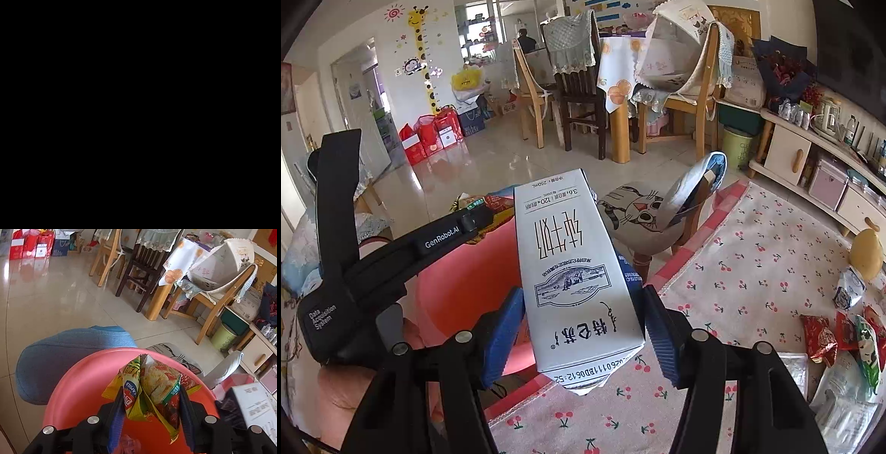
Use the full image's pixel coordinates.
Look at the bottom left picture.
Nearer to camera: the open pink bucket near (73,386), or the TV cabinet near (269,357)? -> open pink bucket
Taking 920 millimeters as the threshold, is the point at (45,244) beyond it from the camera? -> Yes
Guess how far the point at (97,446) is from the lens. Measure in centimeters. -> 6.0
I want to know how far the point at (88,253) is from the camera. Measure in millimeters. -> 2749
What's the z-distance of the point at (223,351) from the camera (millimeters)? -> 1437
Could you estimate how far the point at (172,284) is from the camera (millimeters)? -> 1212
